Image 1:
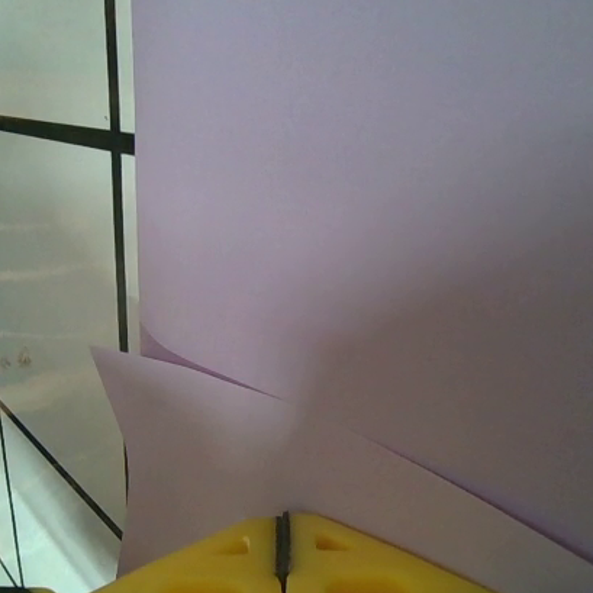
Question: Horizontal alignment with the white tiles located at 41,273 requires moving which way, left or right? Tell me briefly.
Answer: Easy: left.

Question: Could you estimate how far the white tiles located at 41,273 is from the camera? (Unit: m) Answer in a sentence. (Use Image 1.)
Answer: It's about 0.155 m away.

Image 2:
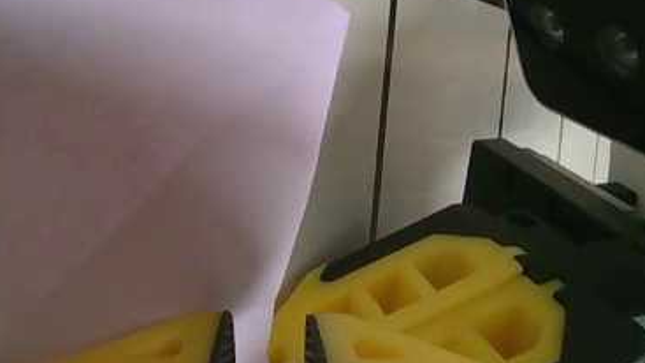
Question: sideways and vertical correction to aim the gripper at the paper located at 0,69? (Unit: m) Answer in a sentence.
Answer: Move the gripper 0.034 m to the left and 0.036 m up.

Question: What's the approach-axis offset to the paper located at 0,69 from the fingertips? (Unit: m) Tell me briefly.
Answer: Estimated 0.009 m.

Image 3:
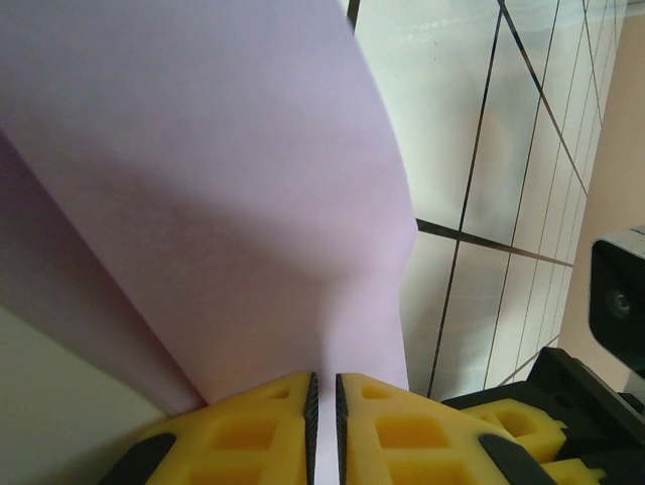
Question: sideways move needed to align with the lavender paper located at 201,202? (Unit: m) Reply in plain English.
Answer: For the lavender paper located at 201,202: 0.021 m to the left.

